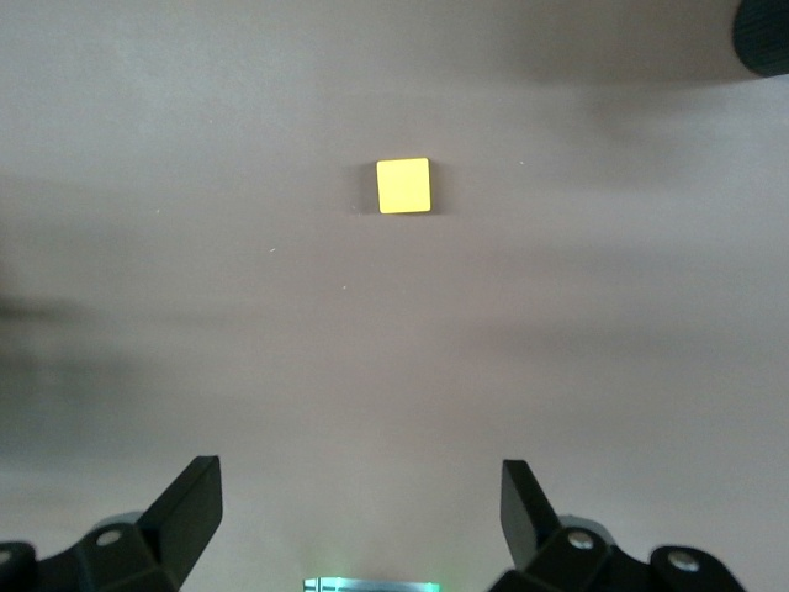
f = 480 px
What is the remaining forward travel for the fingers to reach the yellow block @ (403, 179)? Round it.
Estimated 31 cm.
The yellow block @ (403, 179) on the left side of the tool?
No
